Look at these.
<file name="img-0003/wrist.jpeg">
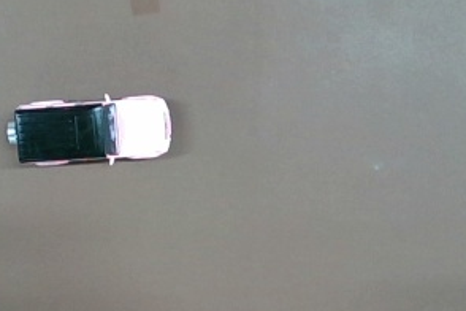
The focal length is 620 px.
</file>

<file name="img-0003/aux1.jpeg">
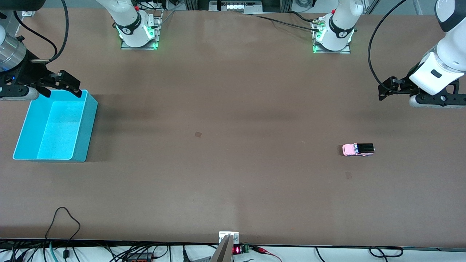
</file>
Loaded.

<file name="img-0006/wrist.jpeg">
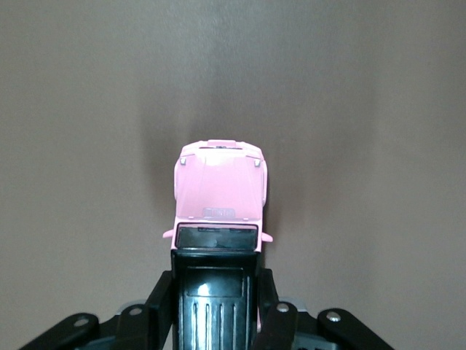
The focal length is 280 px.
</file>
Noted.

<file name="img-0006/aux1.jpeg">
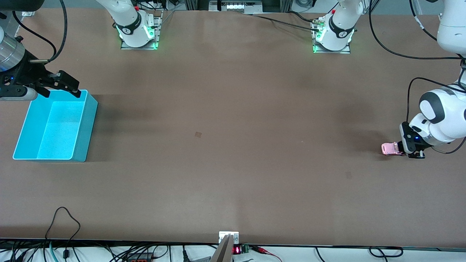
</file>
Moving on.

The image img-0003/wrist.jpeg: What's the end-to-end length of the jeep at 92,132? 0.136 m
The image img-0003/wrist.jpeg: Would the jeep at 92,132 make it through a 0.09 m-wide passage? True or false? True
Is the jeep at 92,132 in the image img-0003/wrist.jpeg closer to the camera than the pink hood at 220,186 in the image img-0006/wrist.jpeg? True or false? False
